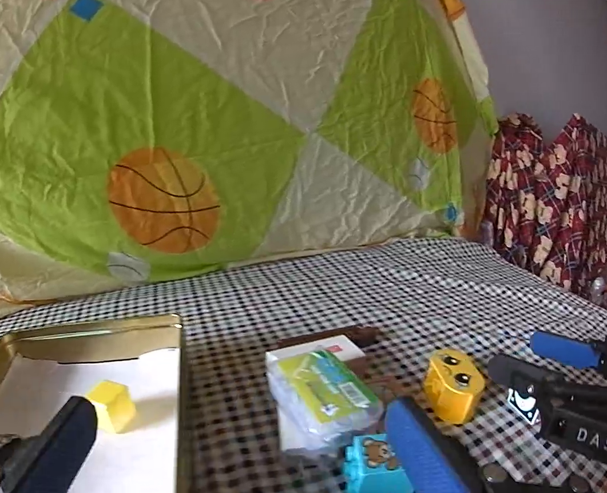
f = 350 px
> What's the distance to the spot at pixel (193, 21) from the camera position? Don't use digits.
Forty-one centimetres.
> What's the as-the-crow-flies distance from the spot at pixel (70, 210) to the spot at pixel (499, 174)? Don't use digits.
Ninety-two centimetres.
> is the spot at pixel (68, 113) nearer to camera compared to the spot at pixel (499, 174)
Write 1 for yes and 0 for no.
1
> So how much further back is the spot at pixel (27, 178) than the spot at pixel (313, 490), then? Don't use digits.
Seventeen centimetres.
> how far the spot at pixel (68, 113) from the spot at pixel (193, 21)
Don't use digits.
Twenty-two centimetres.
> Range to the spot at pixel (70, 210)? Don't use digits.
Thirty-nine centimetres.
